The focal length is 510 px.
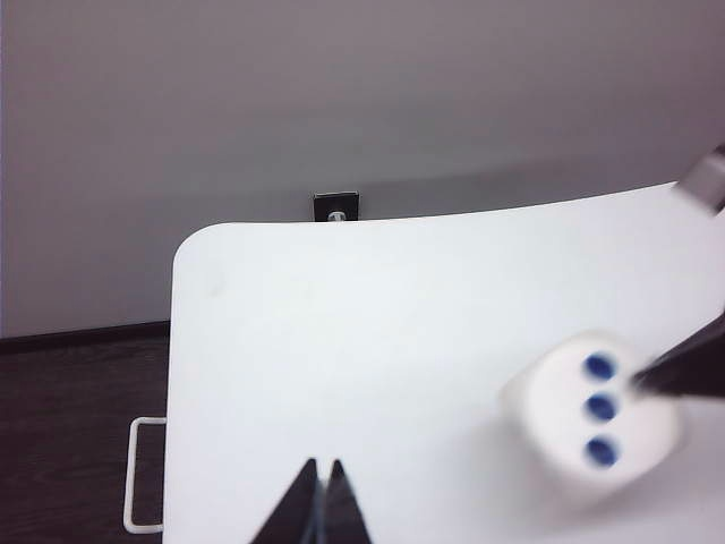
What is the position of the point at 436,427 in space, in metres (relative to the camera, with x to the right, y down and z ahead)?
(0.050, 0.120, 0.402)

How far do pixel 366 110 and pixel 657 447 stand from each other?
0.667 metres

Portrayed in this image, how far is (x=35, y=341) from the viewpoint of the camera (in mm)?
1138

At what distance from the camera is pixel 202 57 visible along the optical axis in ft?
2.319

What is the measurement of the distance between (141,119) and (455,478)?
67.6cm

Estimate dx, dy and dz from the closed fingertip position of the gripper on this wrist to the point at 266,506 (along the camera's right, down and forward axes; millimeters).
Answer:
(-64, 124, 264)

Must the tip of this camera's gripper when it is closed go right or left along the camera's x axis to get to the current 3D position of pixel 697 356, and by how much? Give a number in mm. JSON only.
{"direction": "right", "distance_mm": 173}

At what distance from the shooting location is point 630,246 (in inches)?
21.00

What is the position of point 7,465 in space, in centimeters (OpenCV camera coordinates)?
(-72.3, 38.0, 101.7)

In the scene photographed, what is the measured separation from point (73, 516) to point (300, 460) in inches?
33.12

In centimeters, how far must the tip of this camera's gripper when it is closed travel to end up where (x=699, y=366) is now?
24.0

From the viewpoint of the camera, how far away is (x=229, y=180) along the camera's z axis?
88.8 centimetres

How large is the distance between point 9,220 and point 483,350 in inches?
33.03

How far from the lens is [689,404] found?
42.4 cm

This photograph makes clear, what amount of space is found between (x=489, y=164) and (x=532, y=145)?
81 millimetres

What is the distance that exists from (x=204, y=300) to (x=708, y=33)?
856 mm

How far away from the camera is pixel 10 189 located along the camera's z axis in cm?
82.2

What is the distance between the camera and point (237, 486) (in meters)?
0.366

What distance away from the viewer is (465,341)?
1.485 feet

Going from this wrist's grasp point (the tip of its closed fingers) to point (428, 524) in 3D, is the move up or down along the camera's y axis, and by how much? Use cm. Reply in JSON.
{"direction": "down", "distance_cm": 13.6}

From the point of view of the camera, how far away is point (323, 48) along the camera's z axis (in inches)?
28.58

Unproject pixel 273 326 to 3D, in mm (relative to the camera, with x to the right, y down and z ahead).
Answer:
(-86, 47, 451)

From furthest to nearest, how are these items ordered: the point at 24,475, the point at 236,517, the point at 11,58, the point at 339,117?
the point at 24,475
the point at 339,117
the point at 11,58
the point at 236,517

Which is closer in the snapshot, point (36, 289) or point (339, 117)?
point (339, 117)

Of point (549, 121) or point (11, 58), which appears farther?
point (549, 121)

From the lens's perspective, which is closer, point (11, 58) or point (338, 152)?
point (11, 58)

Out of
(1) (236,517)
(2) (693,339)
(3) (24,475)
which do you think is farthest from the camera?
(3) (24,475)
